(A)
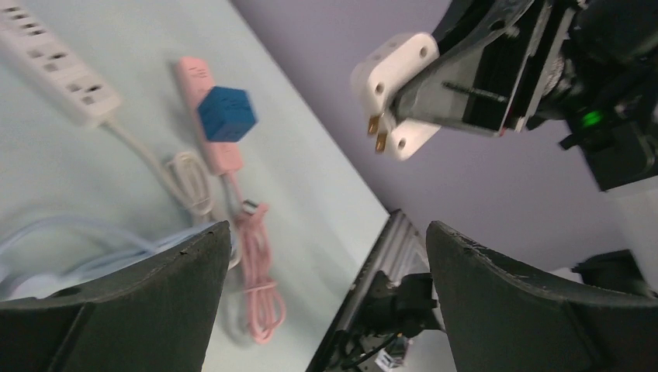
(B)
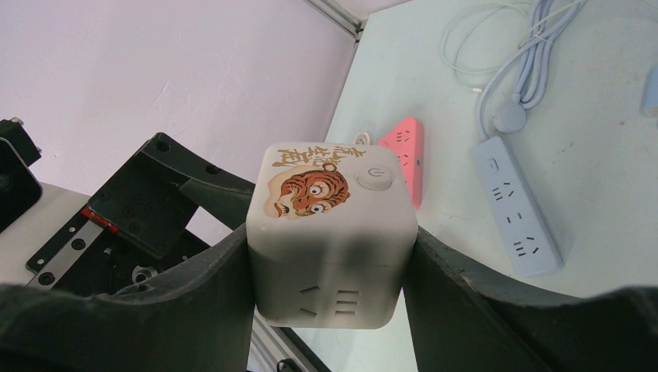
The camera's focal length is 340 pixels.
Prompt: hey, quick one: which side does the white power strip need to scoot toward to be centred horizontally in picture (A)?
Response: right

